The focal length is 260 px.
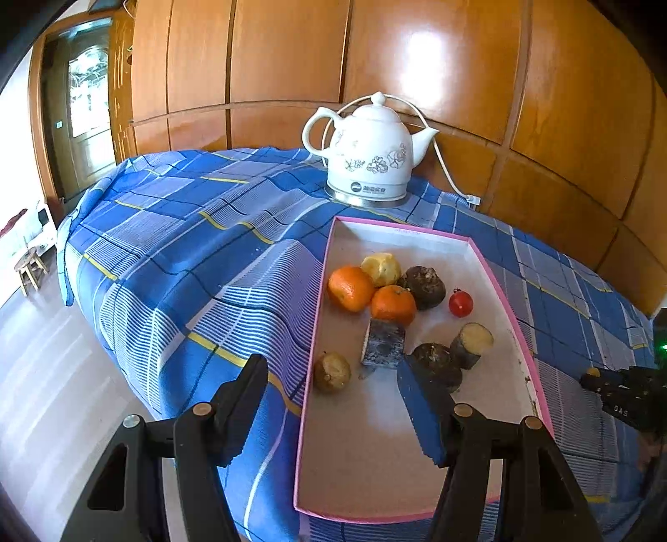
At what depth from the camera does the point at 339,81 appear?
0.457 meters

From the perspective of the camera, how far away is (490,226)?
17.12 inches

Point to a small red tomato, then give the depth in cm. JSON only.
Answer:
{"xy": [460, 303], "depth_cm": 22.7}

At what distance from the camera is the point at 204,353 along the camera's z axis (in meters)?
0.189

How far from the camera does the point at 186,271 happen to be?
231 mm

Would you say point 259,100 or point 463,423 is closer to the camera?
point 463,423

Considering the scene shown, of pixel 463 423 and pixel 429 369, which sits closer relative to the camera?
pixel 463 423

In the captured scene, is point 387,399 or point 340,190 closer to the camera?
point 387,399

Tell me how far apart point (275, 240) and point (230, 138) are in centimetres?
61.8

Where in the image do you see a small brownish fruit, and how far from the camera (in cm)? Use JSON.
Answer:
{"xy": [331, 371], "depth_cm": 16.3}

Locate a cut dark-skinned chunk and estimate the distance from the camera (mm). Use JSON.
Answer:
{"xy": [383, 342], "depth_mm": 172}

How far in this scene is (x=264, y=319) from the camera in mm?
194

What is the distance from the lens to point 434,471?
0.132 m

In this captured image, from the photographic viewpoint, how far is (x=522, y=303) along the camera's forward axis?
276 mm

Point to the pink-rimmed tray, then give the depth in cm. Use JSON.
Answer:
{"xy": [479, 283], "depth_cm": 27.2}

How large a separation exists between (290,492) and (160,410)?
128 mm

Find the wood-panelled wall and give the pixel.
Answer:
(541,104)

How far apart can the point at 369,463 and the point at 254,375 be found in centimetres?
10.5

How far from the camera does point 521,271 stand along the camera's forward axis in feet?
1.087

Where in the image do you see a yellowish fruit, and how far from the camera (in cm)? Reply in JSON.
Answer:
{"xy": [381, 269], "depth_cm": 23.8}

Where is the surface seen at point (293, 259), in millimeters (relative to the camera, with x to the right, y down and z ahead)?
(-39, -32, 260)

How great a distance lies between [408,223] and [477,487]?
38.2 cm

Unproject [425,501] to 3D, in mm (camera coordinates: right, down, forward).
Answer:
(61, 138, 116)
